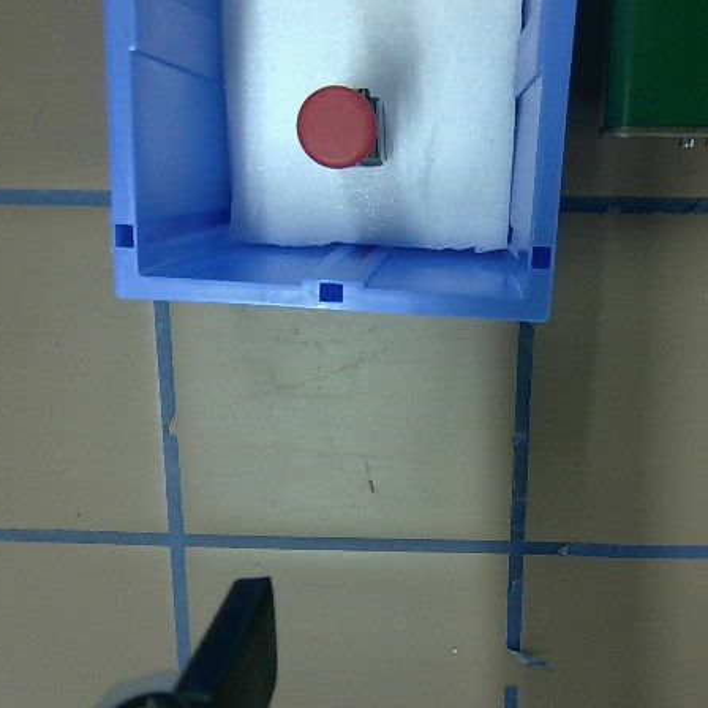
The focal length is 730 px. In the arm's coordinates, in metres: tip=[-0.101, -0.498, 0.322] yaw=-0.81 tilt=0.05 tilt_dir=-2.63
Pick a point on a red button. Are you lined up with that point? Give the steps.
Red button: at (337, 125)
Where the gripper would land: (464, 338)
Offset right in the picture ≈ -0.060 m
Offset up in the picture ≈ 0.123 m
Picture right, in the arm's axes = (cos(yaw), sin(yaw)) = (cos(-0.81), sin(-0.81)) = (0.689, -0.724)
Picture up, in the arm's axes = (-sin(yaw), cos(yaw)) = (0.724, 0.689)
Move = offset right * picture right + offset up * picture up = -0.060 * (0.689, -0.724) + 0.123 * (0.724, 0.689) = (0.048, 0.128) m
Goal = tip + move = (-0.101, -0.498) + (0.048, 0.128) = (-0.053, -0.370) m
Length of the move = sqrt(0.048^2 + 0.128^2) = 0.137 m
Lined up (within 0.02 m)? 0.137 >= 0.02, so no
